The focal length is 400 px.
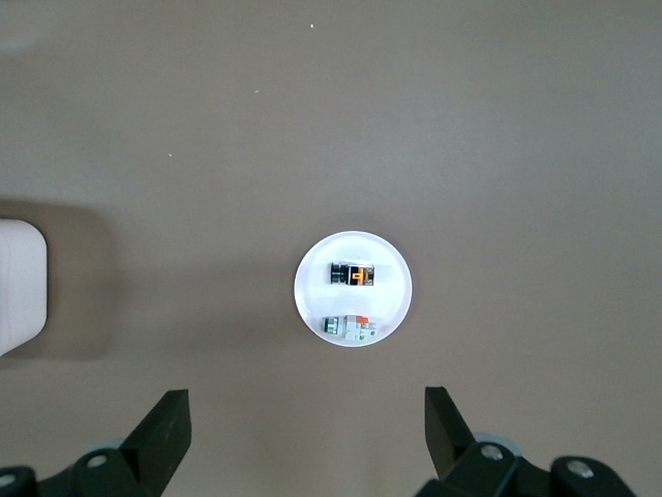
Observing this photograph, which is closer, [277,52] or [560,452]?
[277,52]

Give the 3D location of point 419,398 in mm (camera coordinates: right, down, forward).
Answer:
(144, 247, 665)

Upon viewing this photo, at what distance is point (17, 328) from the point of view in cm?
56.5

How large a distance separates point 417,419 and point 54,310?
0.629 meters

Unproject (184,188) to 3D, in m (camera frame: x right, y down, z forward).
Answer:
(-0.235, -0.097, 0.633)

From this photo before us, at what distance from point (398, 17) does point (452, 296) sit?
441mm

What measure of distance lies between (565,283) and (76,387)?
82.8cm

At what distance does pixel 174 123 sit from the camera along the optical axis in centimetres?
62.2

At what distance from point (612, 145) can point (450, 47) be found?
0.297 metres

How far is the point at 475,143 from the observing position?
0.621 m

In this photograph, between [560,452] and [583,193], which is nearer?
[583,193]

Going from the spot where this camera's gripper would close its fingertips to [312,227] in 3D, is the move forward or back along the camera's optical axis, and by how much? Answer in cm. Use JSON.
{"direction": "forward", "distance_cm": 47.4}

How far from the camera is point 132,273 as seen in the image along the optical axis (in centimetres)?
64.7

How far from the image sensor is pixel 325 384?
664mm

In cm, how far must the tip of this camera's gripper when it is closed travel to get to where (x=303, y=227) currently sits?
48.6

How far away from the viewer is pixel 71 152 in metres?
0.628

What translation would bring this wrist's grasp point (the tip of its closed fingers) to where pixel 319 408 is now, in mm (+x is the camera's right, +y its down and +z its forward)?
(-13, 205, 505)

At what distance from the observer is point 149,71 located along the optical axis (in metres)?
0.614

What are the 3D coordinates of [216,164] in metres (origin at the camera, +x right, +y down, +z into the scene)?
(-0.183, -0.135, 0.629)

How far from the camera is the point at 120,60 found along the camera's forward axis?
0.613 metres

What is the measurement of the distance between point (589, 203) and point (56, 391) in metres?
0.928

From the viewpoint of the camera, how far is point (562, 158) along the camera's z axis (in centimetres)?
62.2

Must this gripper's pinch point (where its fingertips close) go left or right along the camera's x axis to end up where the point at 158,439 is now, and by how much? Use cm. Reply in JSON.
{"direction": "left", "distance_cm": 4.3}

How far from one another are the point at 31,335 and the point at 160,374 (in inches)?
8.01
